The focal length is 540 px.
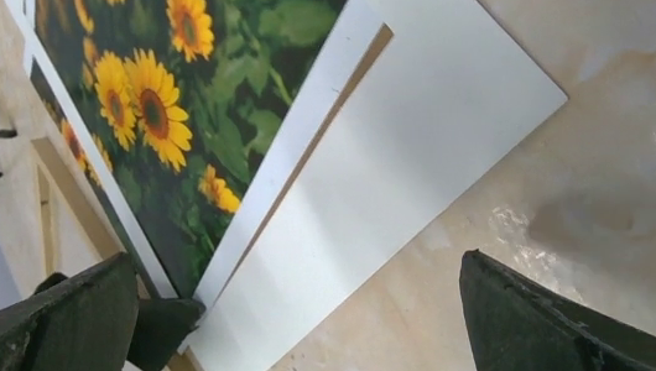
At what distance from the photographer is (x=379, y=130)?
0.602ft

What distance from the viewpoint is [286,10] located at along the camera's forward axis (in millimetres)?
201

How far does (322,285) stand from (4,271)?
3.042 ft

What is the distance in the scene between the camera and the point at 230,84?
0.241 m

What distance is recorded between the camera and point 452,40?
6.03 inches

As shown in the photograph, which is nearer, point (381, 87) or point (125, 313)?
point (125, 313)

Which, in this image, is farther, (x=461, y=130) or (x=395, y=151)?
(x=395, y=151)

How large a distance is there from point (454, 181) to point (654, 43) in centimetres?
6.6

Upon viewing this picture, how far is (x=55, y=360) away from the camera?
9.5 centimetres

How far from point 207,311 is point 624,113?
27.0cm

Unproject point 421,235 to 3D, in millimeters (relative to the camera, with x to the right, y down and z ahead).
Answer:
(32, 17, 185)

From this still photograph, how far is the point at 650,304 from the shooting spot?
13.4cm

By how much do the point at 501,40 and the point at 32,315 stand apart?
126 mm

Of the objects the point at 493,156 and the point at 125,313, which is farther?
the point at 493,156

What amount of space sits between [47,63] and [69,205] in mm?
119

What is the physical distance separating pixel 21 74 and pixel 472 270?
0.508m

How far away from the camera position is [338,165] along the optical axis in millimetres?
204

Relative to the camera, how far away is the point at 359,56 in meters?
0.180

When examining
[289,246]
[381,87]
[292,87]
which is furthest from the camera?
[289,246]

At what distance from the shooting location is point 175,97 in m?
0.285

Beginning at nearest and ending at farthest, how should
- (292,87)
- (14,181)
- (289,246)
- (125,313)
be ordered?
(125,313)
(292,87)
(289,246)
(14,181)

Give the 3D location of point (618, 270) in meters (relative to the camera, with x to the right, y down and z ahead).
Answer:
(0.074, 0.022, 0.138)

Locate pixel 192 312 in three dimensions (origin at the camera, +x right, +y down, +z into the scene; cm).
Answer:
(-8.4, 7.9, 33.0)
